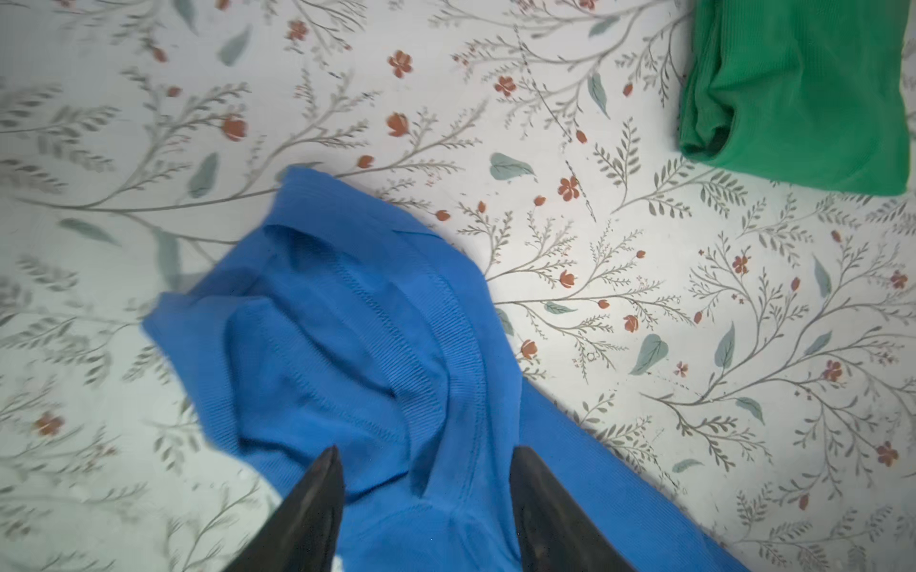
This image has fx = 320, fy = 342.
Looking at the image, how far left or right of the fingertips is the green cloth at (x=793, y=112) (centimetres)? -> My estimate is 23.1 cm right.
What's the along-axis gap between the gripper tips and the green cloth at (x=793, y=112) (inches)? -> Roughly 6.4 in ahead of the tips.
